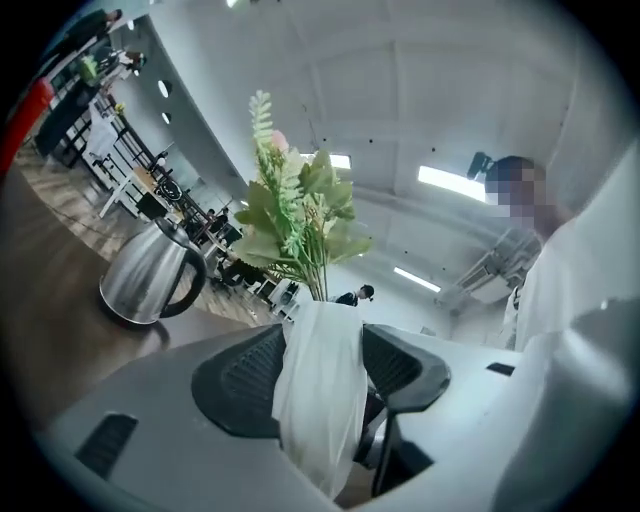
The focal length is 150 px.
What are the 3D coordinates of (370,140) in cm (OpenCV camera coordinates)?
(77.1, -188.5, 209.0)

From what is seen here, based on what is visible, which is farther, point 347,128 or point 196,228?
point 196,228

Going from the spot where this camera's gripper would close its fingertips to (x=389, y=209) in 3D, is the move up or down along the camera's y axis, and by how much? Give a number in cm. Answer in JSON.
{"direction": "up", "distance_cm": 96.9}

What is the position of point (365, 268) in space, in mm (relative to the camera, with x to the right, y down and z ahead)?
(1411, 471, 4989)

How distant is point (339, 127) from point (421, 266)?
361.6 cm

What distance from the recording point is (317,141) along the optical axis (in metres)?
2.66

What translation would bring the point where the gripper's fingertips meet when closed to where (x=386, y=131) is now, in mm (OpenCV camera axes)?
(943, -1924, 1712)

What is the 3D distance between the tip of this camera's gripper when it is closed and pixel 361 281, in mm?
4874

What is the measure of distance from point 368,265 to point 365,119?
4.16 meters

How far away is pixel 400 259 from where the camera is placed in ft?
12.53

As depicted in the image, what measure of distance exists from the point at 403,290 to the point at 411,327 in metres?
1.13

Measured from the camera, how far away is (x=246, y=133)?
7.716ft

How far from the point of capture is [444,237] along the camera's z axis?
248.3cm

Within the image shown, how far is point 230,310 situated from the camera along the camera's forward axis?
2.19m

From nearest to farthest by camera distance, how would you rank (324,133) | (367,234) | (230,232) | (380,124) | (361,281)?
(380,124), (324,133), (230,232), (367,234), (361,281)

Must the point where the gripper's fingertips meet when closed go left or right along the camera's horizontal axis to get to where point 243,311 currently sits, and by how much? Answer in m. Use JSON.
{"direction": "left", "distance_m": 1.542}

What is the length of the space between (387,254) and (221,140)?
467.4 cm

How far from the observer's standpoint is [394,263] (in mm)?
4097

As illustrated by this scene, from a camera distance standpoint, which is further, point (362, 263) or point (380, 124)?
point (362, 263)

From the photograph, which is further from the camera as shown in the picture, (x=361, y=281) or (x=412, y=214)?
(x=361, y=281)

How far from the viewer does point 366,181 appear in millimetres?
2765

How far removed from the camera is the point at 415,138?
64.98 inches

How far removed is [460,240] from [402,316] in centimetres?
264.3

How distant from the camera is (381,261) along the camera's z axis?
4433mm

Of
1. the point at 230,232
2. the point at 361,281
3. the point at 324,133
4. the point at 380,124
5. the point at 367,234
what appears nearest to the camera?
the point at 380,124

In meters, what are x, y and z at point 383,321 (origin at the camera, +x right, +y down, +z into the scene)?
(1.713, 1.923, 3.967)

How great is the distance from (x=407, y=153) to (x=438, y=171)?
97.8 cm
